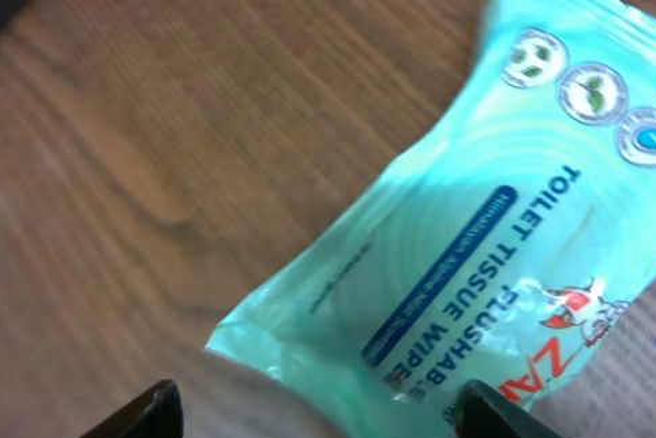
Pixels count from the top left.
Is the teal wipes packet located at the right of the gripper, in this picture?
yes
Distance the end effector must still advance to draw even with the teal wipes packet? No need to be exact.
approximately 1 cm
My camera shows the teal wipes packet; should I move up or down in this frame to point straight at it?
up
